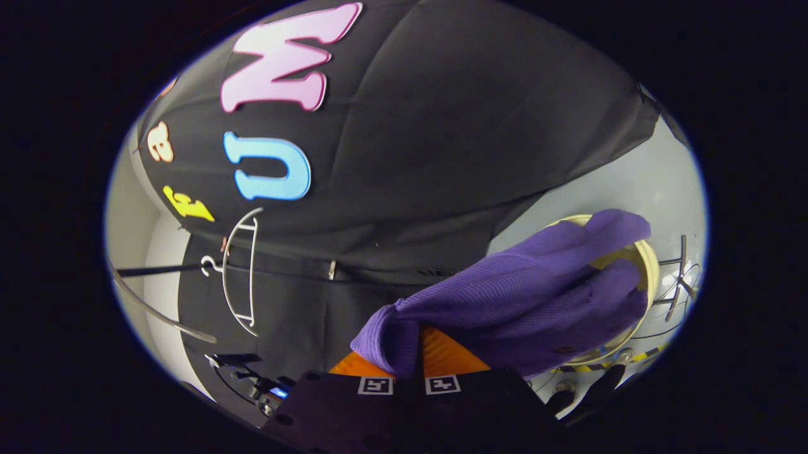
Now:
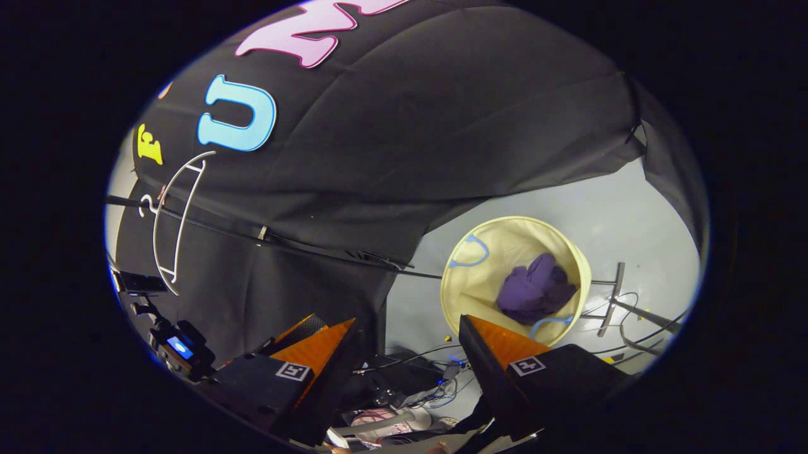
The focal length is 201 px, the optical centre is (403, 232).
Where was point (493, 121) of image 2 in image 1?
[521, 114]
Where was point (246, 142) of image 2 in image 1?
[291, 191]
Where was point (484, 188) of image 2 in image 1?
[538, 184]
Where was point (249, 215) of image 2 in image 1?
[316, 253]
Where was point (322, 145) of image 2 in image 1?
[365, 179]
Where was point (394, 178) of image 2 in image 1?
[446, 194]
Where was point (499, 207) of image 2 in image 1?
[560, 197]
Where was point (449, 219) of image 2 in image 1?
[513, 220]
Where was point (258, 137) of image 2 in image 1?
[300, 184]
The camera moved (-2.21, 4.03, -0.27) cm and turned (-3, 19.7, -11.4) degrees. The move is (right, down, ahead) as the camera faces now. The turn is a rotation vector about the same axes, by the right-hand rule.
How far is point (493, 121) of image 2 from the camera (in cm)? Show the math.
In image 1: (521, 114)
Lens distortion: too large to triangulate
Estimated depth ≈ 43.4 cm
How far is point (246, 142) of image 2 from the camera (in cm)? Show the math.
In image 1: (291, 191)
Lens distortion: too large to triangulate
Estimated depth ≈ 40.1 cm
